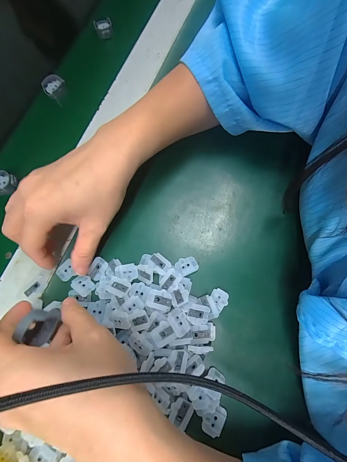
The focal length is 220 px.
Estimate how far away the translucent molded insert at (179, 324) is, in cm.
19.3
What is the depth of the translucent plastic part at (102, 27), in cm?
33.1
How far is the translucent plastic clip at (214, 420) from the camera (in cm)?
18.6
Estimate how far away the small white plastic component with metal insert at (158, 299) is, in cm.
19.9
